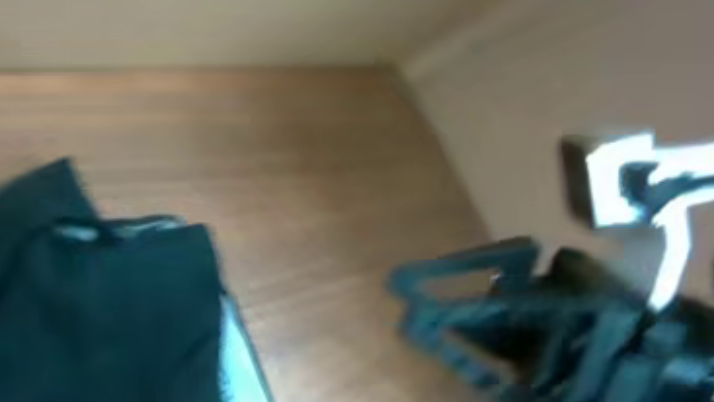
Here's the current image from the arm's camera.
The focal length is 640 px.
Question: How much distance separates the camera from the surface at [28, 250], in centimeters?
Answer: About 38.8 cm

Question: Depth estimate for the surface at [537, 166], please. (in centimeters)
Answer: About 88.4 cm

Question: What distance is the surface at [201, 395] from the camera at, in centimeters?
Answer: About 43.6 cm

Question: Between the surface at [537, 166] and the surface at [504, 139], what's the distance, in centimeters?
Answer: About 5.7 cm

